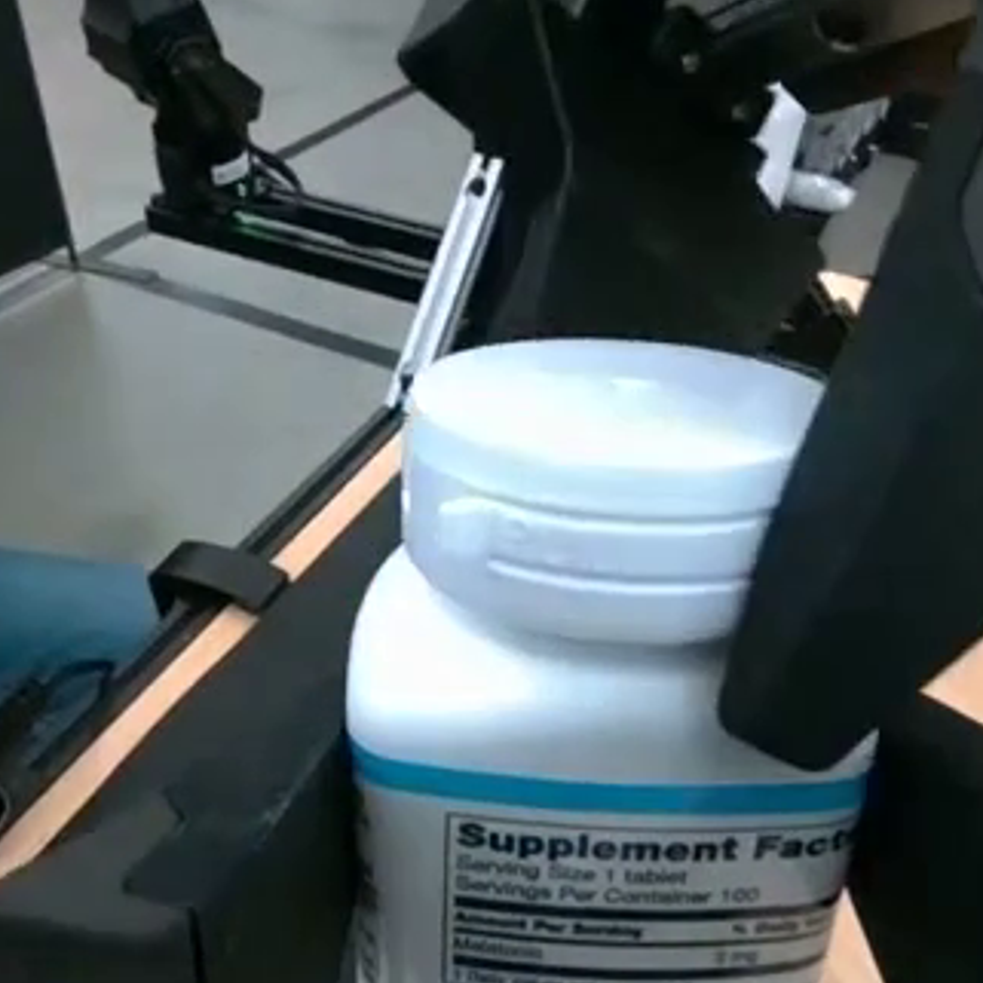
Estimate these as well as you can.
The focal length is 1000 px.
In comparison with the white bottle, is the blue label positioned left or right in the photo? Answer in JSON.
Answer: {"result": "left"}
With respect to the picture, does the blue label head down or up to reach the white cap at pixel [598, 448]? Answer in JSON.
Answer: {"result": "up"}
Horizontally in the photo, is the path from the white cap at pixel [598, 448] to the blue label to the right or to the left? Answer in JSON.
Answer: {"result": "left"}
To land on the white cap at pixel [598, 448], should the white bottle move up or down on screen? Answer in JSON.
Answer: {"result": "up"}
